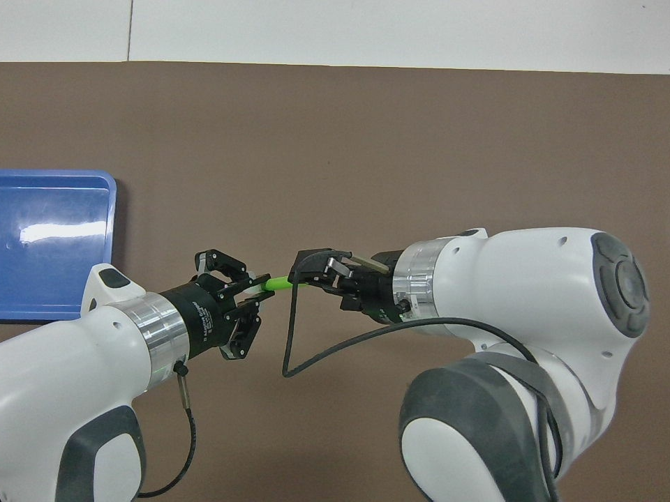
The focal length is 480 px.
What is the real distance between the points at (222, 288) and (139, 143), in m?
0.49
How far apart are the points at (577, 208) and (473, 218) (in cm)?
19.6
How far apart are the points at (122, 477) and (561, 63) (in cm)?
100.1
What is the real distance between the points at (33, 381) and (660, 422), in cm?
97.1
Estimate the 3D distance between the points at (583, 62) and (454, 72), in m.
0.26
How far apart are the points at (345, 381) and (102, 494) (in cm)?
51.9
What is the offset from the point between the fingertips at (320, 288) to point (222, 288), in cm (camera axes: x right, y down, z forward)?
-11.1, -0.3, -4.4
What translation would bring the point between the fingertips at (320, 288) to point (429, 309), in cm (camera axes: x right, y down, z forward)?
9.4, 0.2, -19.3
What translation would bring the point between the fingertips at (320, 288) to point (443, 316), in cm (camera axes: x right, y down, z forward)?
10.5, 0.8, -19.5
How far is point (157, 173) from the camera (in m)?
0.90
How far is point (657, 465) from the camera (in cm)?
82.9
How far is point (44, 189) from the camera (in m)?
0.89
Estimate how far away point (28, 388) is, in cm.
33.5
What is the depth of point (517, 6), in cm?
96.2
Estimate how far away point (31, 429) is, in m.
0.34
